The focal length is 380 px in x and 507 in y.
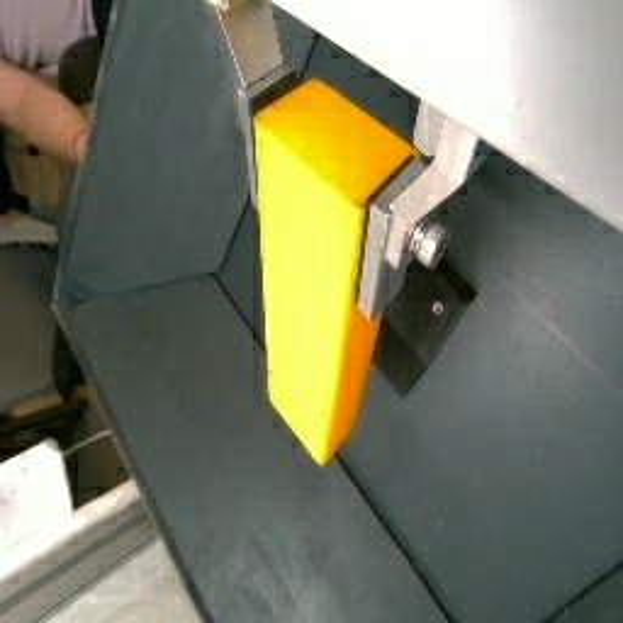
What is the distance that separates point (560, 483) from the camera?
0.35m

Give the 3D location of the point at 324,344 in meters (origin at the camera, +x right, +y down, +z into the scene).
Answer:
(0.009, 0.010, 0.160)

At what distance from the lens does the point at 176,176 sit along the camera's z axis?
0.51 meters

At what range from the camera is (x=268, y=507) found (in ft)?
1.52

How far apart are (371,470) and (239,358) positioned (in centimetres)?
21.0

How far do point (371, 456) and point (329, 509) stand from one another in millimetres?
70

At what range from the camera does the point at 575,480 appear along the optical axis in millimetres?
348

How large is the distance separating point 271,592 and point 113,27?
1.730ft

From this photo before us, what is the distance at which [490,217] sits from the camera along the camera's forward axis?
370mm

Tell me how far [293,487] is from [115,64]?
0.45m

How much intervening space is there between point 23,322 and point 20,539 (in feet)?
3.40

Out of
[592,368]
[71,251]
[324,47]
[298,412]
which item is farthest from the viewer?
[71,251]

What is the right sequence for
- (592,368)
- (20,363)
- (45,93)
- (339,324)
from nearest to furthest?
(339,324) → (592,368) → (45,93) → (20,363)

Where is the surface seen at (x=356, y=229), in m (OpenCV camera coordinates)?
(0.015, -0.018, 0.111)

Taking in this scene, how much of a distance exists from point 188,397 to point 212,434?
5.4cm

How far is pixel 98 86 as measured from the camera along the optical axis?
1.546 feet

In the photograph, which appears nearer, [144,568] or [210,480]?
[210,480]

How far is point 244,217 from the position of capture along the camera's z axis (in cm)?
54.6

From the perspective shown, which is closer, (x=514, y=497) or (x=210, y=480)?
(x=514, y=497)

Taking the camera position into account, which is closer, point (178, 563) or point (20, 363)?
point (178, 563)

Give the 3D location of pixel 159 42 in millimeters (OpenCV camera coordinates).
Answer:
(-173, -240, 448)

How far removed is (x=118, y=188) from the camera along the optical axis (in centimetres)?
51.8

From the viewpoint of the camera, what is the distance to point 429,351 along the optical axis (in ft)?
1.32
